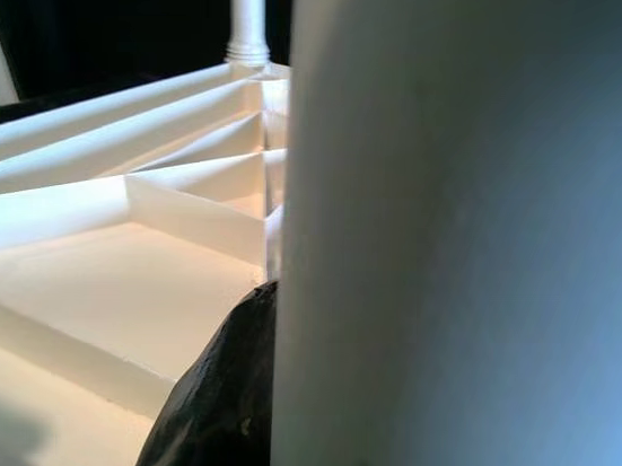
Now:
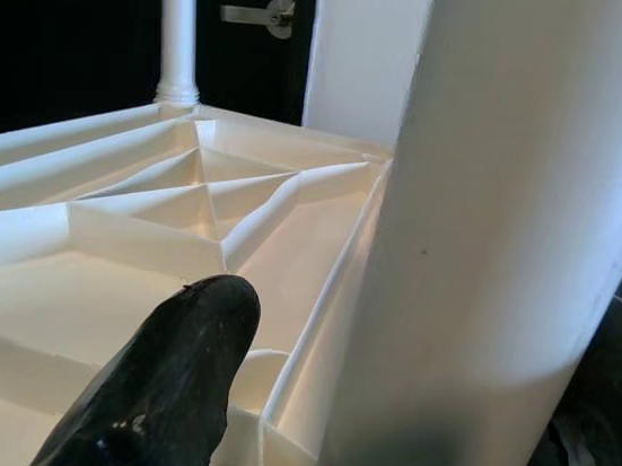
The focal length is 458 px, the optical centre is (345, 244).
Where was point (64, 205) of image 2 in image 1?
[122, 178]
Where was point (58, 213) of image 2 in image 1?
[116, 186]
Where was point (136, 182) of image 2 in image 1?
[195, 150]
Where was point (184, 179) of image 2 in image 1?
[246, 145]
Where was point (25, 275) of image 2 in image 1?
[86, 247]
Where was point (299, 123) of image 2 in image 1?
hidden
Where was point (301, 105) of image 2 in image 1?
hidden
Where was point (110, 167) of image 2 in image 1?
[175, 134]
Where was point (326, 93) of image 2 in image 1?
hidden
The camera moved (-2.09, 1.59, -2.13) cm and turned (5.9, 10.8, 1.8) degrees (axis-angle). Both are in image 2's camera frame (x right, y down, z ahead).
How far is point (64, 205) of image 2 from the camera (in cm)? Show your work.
In image 1: (122, 178)
Lens distortion: small
Without the rotation = (122, 178) rotated by (-5.9, -10.8, -1.8) degrees = (4, 230)
Disparity in x = 4 - 64 = -60 px
Pixels from centre = 4 - 345 = -341 px
Depth = (focal length * move right - pixels from centre * move ahead) / disparity = (458 * (-2.09) - (-341) * (-2.13)) / (-60) = (-957.22 - 726.33) / (-60) = -1683.55 / (-60) = 28.1 cm
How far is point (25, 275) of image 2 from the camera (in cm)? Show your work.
In image 1: (86, 247)
Lens distortion: small
Without the rotation = (86, 247) rotated by (-5.9, -10.8, -1.8) degrees = (-45, 309)
Disparity in x = -45 - 25 = -70 px
Pixels from centre = -45 - 345 = -390 px
Depth = (focal length * move right - pixels from centre * move ahead) / disparity = (458 * (-2.09) - (-390) * (-2.13)) / (-70) = (-957.22 - 830.7) / (-70) = -1787.92 / (-70) = 25.5 cm
